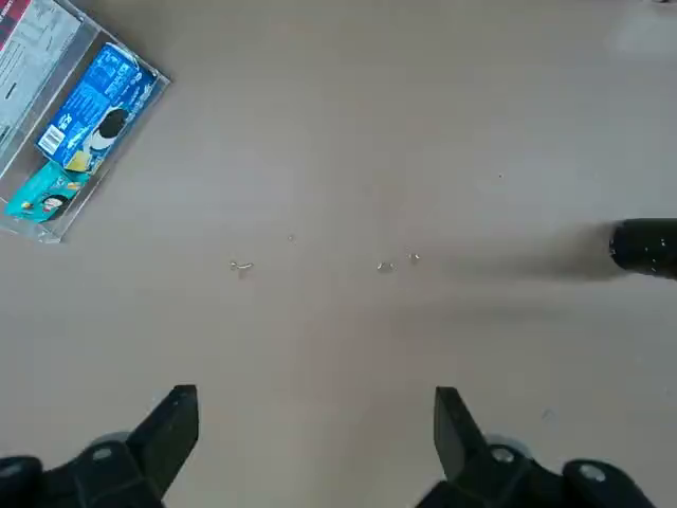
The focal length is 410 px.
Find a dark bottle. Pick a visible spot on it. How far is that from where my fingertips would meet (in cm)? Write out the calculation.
Where the fingertips would meet: at (318, 393), depth ≈ 15.6 cm
Dark bottle: at (645, 249), depth ≈ 57.6 cm
Forward = object depth - fingertip depth = 57.6 - 15.6 = 42.0 cm
Right of the fingertips ≈ 44.1 cm
Down from the fingertips ≈ -6.6 cm
Distance = √(forward² + right² + down²) = √(42.0² + 44.1² + (-6.6)²) = 61.3 cm
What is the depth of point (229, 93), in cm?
62.2
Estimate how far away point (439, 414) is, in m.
0.131
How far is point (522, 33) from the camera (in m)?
0.614
